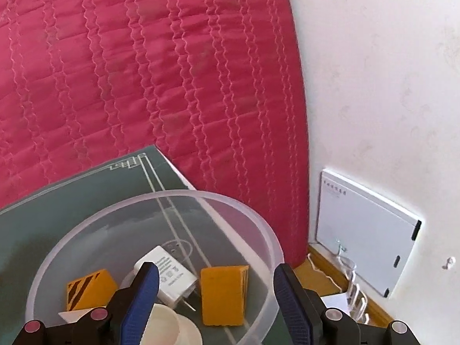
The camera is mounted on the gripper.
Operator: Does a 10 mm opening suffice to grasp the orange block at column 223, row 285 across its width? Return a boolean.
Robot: False
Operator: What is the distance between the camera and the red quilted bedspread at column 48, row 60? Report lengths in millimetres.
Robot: Close to 379 mm.
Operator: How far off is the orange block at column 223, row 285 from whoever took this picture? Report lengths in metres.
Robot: I'd say 0.16 m.
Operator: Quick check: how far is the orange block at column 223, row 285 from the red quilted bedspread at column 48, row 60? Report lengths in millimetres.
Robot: The distance is about 589 mm.
